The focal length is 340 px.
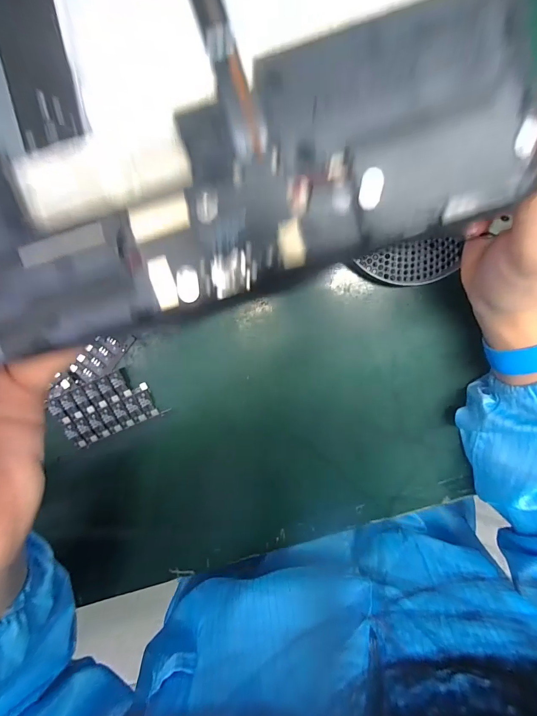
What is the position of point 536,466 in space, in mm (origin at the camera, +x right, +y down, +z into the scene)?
(188, 76, 237)

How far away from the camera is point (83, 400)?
295 mm

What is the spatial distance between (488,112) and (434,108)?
12 mm

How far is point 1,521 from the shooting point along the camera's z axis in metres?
0.13

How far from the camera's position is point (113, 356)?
0.29 m

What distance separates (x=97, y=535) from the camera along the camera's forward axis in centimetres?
32.4

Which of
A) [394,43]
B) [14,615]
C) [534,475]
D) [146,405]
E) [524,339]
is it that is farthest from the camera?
[146,405]

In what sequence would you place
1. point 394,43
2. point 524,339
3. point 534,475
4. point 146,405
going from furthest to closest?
point 146,405 → point 534,475 → point 524,339 → point 394,43

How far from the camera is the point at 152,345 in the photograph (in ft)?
0.95

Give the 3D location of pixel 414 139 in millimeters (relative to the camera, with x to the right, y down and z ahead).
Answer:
(32, -48, 75)

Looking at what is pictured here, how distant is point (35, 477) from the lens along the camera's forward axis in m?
0.14

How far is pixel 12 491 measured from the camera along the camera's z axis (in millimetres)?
130

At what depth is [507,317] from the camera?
0.21 metres

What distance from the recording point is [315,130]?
0.244 feet

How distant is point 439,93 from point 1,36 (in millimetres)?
95

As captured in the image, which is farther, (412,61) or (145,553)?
(145,553)

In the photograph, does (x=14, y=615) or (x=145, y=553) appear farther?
(x=145, y=553)

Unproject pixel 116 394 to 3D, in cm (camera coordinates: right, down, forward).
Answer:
(-13.2, 3.2, 29.5)

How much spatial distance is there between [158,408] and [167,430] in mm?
33

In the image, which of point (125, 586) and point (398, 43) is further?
point (125, 586)

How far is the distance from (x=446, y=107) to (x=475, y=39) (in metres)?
0.01

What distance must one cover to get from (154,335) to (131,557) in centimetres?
21.9

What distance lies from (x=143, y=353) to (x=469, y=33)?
0.28 meters
